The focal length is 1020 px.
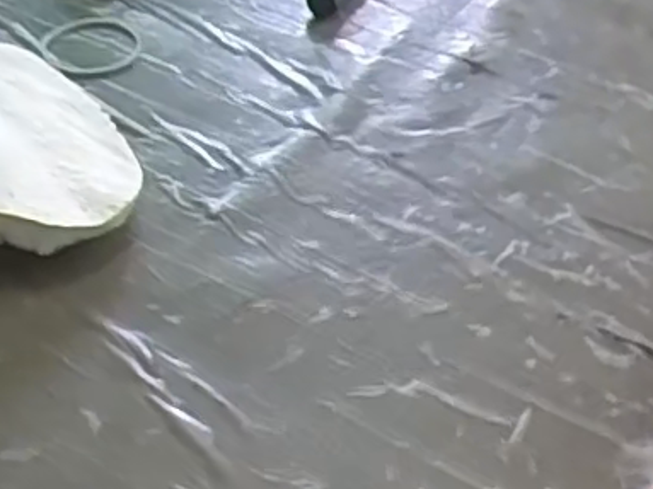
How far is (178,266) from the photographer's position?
347mm

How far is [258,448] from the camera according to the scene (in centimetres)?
29.2

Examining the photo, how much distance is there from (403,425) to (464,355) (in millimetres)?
34

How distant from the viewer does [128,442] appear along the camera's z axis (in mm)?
294

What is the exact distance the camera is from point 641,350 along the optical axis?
12.71 inches

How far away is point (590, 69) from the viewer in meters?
0.44

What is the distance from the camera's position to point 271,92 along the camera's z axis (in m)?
0.42

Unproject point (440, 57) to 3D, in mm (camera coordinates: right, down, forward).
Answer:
(49, -81, 440)

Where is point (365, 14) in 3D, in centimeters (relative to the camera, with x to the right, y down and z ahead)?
(1.8, -10.3, 45.9)

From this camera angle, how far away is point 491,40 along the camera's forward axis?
17.76 inches

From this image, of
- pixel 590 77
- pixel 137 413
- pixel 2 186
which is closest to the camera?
pixel 137 413

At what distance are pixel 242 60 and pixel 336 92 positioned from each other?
0.05m

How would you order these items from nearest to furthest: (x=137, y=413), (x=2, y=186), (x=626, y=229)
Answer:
(x=137, y=413) → (x=2, y=186) → (x=626, y=229)

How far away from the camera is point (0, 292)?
1.103ft

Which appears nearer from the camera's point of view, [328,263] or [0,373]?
[0,373]

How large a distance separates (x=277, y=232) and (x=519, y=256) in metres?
0.09

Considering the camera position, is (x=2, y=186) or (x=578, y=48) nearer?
(x=2, y=186)

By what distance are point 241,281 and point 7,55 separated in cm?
14.1

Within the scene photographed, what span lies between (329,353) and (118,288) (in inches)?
2.95

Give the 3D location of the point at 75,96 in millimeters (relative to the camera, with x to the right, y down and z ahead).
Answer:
(-95, -56, 390)

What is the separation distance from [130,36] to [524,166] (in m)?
0.18

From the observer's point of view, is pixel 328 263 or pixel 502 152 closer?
pixel 328 263

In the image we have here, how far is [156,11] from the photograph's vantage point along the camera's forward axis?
463 millimetres
